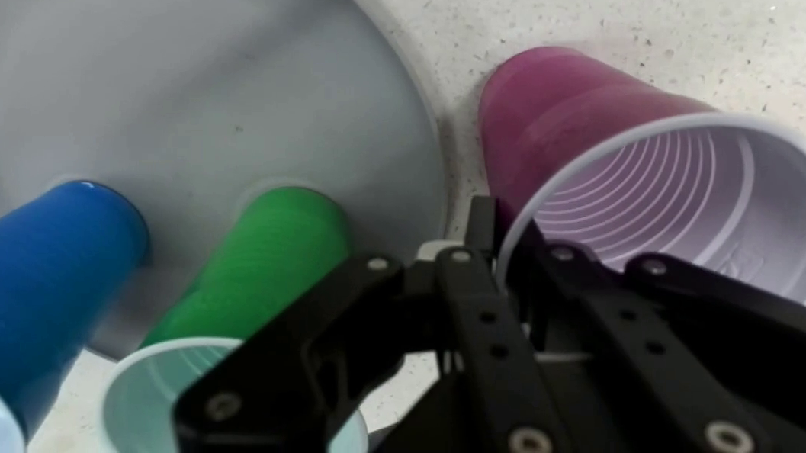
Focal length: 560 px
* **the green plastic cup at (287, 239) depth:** 9.4 in
